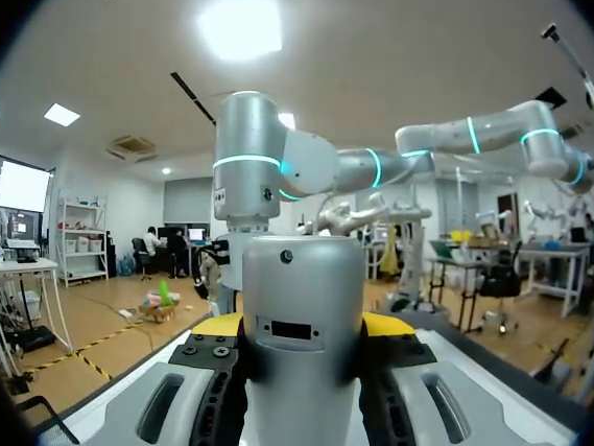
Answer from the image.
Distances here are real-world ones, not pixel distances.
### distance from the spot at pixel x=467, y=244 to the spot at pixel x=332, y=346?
approx. 476 cm

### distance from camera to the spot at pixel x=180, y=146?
approx. 354 cm

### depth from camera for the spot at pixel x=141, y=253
approx. 391 cm

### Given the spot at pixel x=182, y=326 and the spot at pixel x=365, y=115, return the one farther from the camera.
the spot at pixel x=365, y=115

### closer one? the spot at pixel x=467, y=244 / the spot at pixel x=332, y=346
the spot at pixel x=332, y=346

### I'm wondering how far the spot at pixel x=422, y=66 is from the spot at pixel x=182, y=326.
approx. 372 cm

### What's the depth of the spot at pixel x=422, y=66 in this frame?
approx. 156 cm

